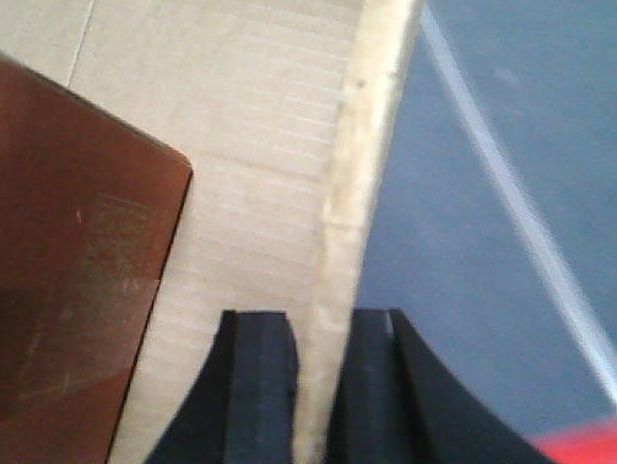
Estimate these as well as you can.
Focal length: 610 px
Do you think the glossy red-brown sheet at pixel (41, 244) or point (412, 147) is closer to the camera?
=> That would be the glossy red-brown sheet at pixel (41, 244).
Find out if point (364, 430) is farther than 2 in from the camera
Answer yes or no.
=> Yes.
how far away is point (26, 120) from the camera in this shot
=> Roughly 15.2 cm from the viewpoint.
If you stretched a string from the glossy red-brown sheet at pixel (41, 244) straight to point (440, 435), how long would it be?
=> Roughly 13.2 cm.
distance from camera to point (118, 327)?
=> I'd say 23.8 cm.
